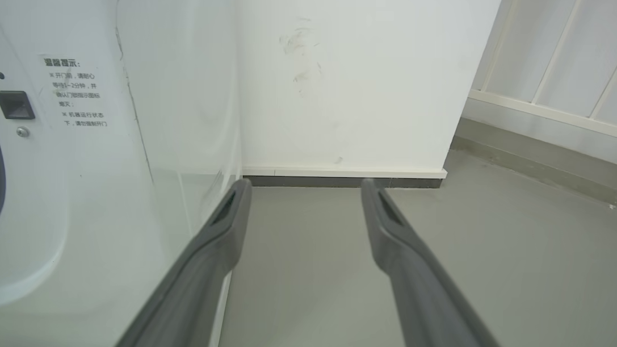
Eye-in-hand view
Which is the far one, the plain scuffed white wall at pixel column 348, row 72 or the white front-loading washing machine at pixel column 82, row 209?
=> The plain scuffed white wall
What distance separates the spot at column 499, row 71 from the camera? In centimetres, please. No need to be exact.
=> Approx. 130 cm
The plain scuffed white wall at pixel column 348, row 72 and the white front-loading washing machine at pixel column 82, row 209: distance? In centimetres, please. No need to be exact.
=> Approx. 74 cm
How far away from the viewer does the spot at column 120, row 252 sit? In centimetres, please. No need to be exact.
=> Approx. 26 cm
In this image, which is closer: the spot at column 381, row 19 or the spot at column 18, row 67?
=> The spot at column 18, row 67
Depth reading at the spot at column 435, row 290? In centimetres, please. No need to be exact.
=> Approx. 7 cm
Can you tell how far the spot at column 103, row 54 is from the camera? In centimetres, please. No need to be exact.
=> Approx. 17 cm
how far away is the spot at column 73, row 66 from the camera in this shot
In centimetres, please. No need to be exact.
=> Approx. 17 cm
